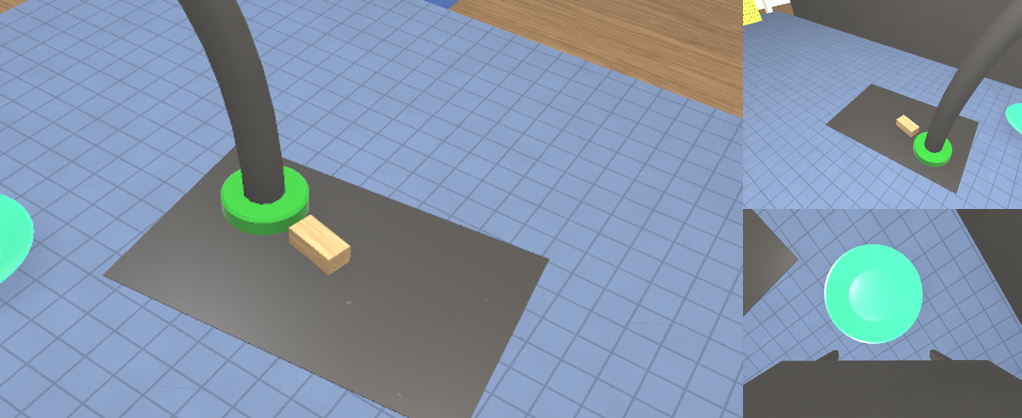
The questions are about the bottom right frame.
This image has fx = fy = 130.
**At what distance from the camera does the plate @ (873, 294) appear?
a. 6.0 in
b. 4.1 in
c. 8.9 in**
c. 8.9 in

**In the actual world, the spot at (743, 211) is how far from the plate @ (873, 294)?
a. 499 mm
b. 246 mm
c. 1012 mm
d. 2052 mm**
b. 246 mm

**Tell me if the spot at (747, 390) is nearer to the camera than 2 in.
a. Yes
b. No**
b. No

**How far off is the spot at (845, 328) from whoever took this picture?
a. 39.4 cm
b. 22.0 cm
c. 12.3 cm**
b. 22.0 cm

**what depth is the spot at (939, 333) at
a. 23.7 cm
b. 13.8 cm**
a. 23.7 cm

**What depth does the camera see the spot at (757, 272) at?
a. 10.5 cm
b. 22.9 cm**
b. 22.9 cm

